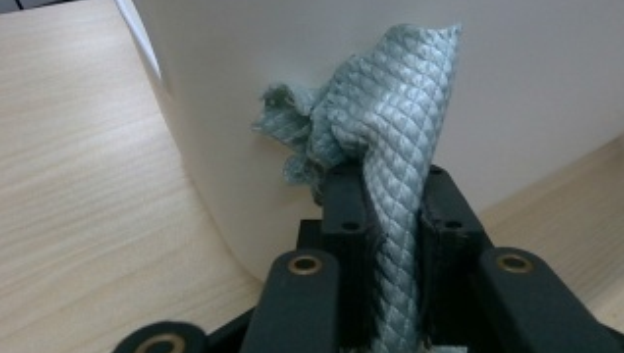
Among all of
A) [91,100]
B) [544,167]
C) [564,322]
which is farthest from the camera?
[91,100]

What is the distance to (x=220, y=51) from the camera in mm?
101

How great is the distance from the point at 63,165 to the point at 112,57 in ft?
0.41

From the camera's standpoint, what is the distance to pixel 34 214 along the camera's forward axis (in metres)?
0.22

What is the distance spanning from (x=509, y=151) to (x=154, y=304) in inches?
6.40

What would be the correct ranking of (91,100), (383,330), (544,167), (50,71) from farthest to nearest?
(50,71) → (91,100) → (544,167) → (383,330)

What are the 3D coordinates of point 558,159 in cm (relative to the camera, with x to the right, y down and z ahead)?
(13.0, -0.9, 21.4)

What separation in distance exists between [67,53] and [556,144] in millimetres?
349

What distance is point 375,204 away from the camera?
89 mm

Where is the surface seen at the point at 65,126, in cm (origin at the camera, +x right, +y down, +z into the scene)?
(-15.0, -3.1, 27.3)

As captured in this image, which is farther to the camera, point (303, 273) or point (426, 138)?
point (426, 138)

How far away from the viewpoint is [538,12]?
111mm

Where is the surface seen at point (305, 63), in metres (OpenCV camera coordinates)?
(-0.001, -0.023, 0.088)

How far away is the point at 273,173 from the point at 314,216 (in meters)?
0.03

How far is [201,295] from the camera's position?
182 mm

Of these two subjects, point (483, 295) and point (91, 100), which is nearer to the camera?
point (483, 295)

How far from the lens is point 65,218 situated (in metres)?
0.22

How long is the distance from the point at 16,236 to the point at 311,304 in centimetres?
20.4

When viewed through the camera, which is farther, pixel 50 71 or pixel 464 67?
pixel 50 71

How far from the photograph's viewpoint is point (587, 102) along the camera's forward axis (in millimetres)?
185

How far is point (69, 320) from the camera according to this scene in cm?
17.8

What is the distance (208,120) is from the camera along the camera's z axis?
3.89 inches

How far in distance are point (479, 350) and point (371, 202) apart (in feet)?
0.11
